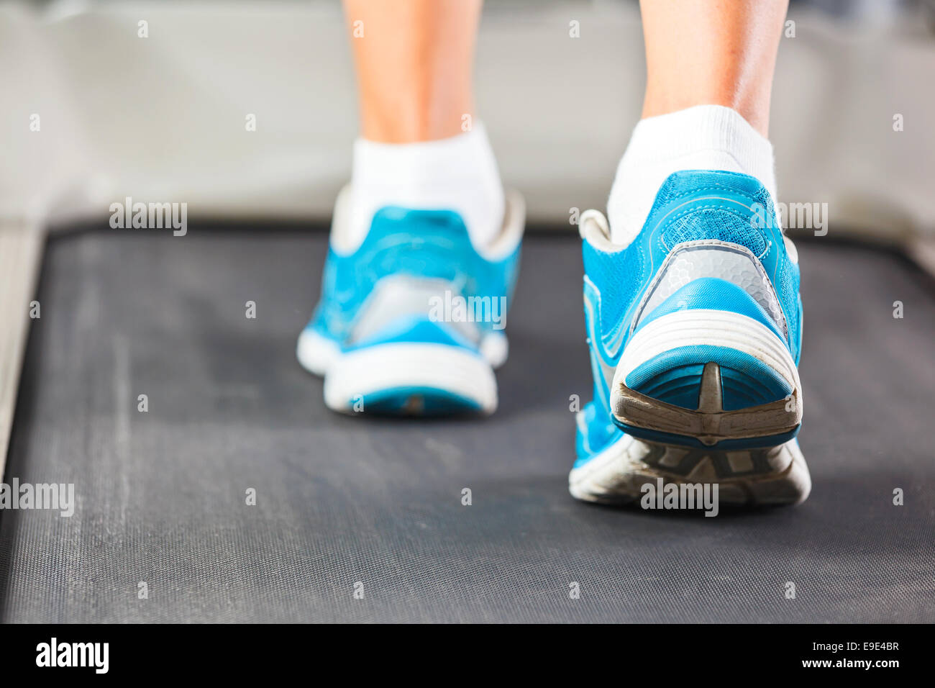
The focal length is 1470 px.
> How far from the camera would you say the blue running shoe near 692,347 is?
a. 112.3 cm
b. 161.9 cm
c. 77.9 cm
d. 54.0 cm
d
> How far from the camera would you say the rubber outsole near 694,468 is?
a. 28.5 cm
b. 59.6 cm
b
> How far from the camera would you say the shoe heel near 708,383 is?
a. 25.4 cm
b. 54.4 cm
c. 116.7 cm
b
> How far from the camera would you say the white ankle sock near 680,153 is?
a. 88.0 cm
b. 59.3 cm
b
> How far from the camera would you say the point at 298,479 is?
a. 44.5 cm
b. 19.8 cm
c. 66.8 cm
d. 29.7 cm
c
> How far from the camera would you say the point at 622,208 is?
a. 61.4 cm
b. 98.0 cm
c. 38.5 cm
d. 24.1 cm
a
